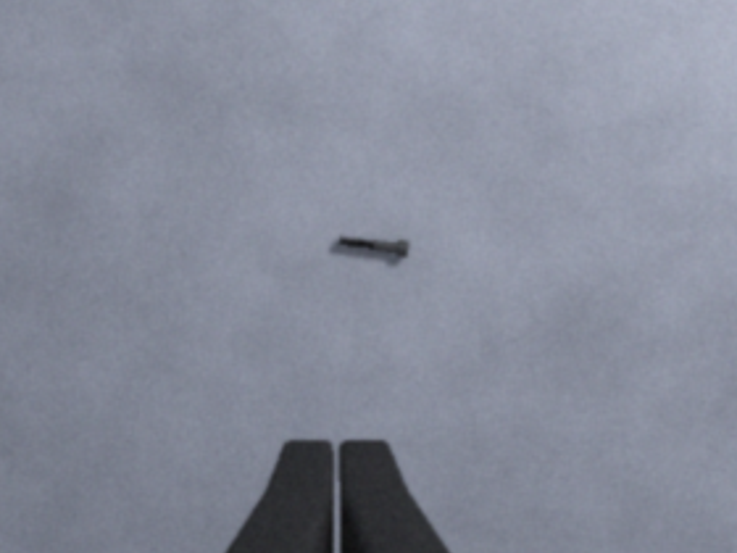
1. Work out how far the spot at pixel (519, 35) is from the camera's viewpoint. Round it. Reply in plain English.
Its depth is about 31 cm.
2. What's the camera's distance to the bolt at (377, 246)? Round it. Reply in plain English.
Roughly 32 cm.
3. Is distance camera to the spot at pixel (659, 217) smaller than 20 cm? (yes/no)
no
